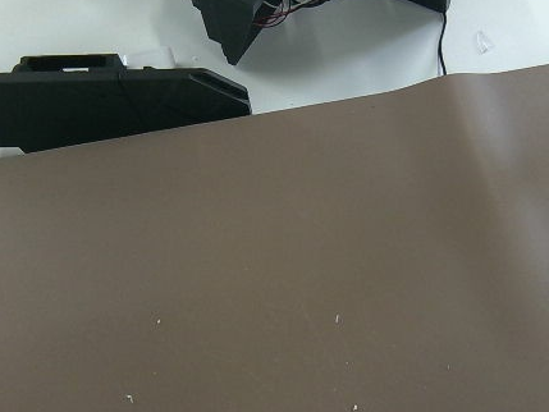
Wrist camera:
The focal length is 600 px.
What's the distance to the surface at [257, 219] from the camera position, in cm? 52.5 centimeters.
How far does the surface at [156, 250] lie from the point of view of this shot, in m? 0.521 meters.
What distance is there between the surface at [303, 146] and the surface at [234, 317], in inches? 6.6 inches.
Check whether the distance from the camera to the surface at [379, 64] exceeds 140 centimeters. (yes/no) No.
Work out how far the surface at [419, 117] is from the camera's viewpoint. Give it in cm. 55.1 centimeters.
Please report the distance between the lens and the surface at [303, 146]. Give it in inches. 21.6 inches.
